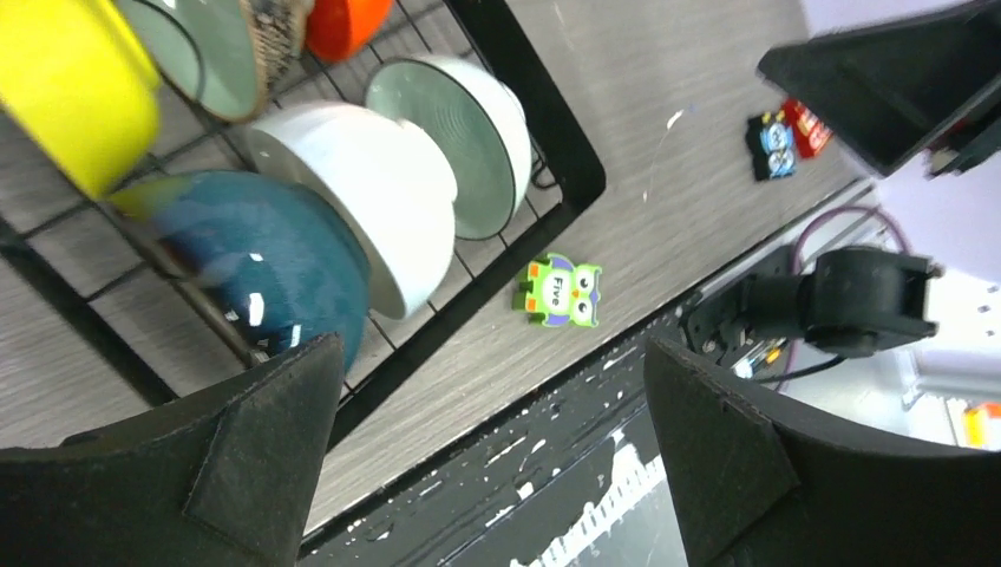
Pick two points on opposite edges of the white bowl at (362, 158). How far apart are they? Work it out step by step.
Real size ≈ 9.6 cm
Edge pixels: (304, 105), (444, 275)
Size in the image = sqrt((444 - 304)^2 + (275 - 105)^2) = 220 px
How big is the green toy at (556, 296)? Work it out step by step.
Real size ≈ 5.4 cm
Edge pixels: (554, 326), (559, 254)
Size in the image = sqrt((559 - 554)^2 + (326 - 254)^2) = 72 px
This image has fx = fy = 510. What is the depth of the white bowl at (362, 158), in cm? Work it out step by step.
Distance from the camera = focal length * real size / size in the image = 510 * 9.6 / 220 = 22.3 cm
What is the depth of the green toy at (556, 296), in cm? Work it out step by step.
Distance from the camera = focal length * real size / size in the image = 510 * 5.4 / 72 = 38.2 cm
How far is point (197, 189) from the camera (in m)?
0.19
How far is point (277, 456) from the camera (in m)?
0.11
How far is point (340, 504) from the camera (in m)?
0.32
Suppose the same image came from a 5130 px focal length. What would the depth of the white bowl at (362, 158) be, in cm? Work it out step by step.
Distance from the camera = focal length * real size / size in the image = 5130 * 9.6 / 220 = 223.9 cm
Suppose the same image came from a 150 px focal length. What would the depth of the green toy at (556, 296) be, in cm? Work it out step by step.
Distance from the camera = focal length * real size / size in the image = 150 * 5.4 / 72 = 11.2 cm
